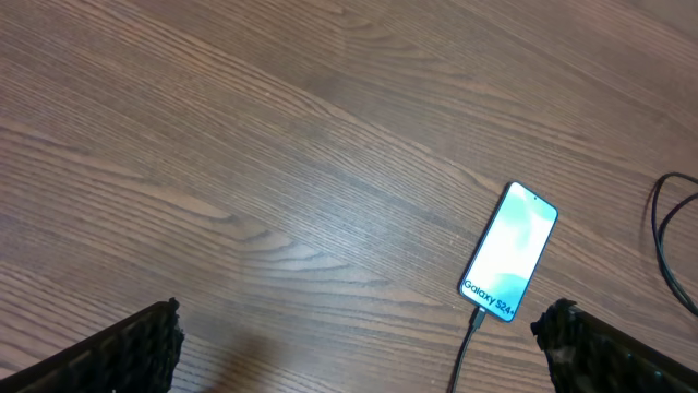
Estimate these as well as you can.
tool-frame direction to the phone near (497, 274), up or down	Down.
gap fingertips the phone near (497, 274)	367 millimeters.
